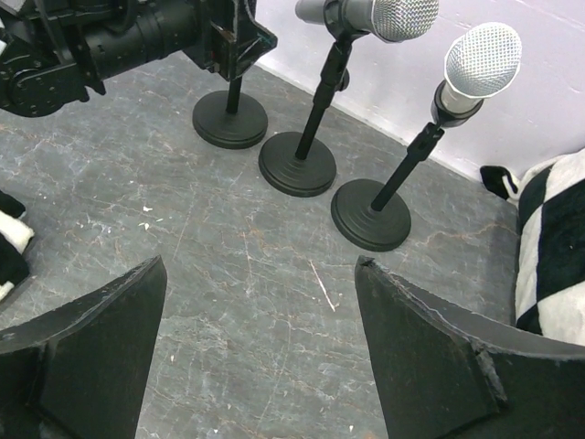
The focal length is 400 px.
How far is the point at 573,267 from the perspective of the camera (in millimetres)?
399

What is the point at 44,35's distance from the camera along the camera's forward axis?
0.29 m

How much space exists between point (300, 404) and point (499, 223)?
41.3cm

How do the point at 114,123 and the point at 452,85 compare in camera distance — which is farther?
the point at 114,123

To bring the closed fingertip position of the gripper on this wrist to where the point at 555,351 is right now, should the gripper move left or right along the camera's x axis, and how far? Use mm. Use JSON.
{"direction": "right", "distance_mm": 57}

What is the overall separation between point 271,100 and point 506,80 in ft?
1.36

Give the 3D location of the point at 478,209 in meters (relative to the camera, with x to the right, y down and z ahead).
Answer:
(0.280, -0.014, 0.616)

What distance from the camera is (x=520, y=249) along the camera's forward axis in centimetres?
53.5

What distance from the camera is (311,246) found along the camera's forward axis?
1.644 ft

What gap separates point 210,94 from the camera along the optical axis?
58.9 cm

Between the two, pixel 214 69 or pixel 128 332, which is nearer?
pixel 128 332

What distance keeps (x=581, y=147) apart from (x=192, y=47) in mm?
546

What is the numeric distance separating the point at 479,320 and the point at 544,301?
386mm

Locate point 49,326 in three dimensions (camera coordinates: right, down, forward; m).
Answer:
(-0.051, 0.023, 0.079)

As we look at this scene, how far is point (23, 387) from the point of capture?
59 millimetres

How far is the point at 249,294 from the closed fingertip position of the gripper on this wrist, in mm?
304

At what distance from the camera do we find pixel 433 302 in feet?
0.33

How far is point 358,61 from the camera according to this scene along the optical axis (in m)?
0.64

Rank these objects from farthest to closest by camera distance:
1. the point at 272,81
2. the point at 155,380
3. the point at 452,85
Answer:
1. the point at 272,81
2. the point at 155,380
3. the point at 452,85

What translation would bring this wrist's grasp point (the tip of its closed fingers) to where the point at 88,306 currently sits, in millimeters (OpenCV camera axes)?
(-37, 4, -57)

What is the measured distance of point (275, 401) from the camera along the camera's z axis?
0.39 m

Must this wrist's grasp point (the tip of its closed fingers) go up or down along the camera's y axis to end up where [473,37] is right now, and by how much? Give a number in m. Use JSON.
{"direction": "up", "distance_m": 0.139}

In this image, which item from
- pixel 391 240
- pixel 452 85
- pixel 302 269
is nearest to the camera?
pixel 452 85

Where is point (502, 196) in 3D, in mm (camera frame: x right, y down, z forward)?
(331, -37, 648)

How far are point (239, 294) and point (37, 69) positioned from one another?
0.28 meters

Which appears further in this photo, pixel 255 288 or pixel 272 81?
pixel 272 81

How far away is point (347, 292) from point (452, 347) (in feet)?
1.34
